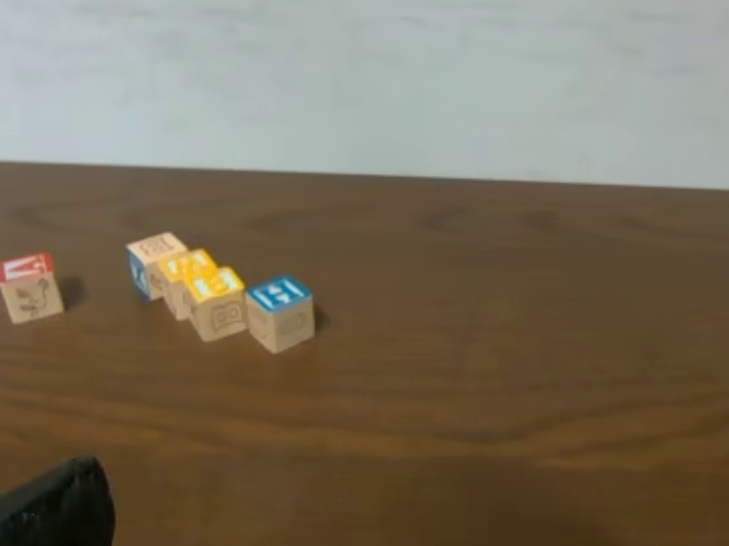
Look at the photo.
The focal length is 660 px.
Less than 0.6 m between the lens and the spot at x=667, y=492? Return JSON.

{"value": true}

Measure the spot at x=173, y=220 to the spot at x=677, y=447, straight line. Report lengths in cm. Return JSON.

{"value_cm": 39.8}

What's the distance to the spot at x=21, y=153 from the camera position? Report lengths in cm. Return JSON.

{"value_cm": 63.8}

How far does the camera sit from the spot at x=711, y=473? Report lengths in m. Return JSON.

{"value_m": 0.306}

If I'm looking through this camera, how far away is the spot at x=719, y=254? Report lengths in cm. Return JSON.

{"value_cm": 48.8}

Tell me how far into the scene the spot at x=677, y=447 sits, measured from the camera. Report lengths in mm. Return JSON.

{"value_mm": 321}

